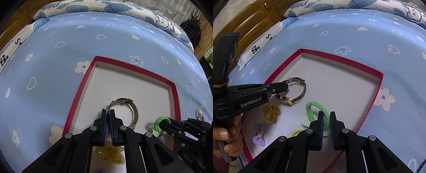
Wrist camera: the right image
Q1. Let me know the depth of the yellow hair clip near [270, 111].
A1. 0.145 meters

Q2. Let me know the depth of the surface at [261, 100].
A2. 0.097 meters

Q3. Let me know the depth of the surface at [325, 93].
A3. 0.158 meters

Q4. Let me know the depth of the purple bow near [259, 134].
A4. 0.132 meters

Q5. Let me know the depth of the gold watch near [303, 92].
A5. 0.169 meters

